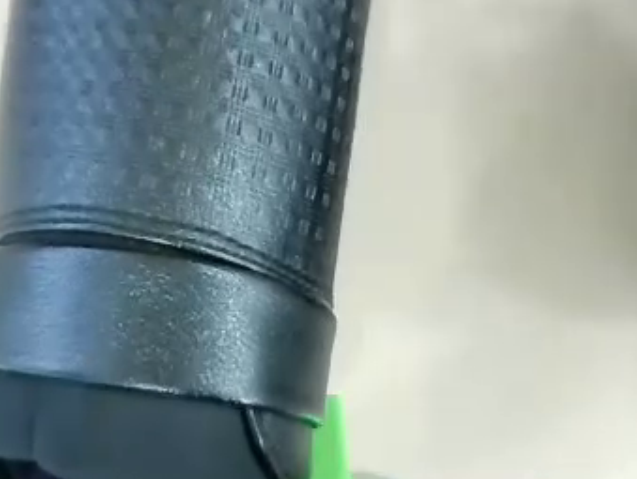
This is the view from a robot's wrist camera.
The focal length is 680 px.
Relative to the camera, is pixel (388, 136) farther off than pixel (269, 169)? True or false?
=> true
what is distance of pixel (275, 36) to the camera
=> roughly 10.7 centimeters
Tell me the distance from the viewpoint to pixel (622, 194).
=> roughly 26.8 centimeters
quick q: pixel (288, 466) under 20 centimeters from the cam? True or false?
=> true
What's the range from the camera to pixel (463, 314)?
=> roughly 29.3 centimeters
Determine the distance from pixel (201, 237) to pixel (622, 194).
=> roughly 22.5 centimeters
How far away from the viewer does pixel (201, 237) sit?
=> roughly 9.7 centimeters
